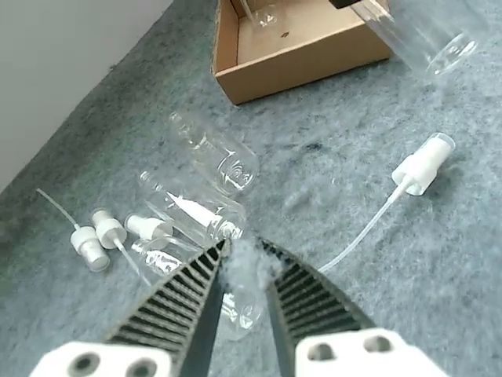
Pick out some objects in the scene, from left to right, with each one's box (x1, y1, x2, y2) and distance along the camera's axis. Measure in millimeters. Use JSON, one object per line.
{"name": "white spray pump", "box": [36, 188, 110, 272], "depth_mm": 313}
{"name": "white spray pump", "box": [92, 209, 150, 285], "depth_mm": 309}
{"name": "brown cardboard box", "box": [212, 0, 391, 104], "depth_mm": 285}
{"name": "white spray pump", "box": [319, 133, 456, 273], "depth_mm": 222}

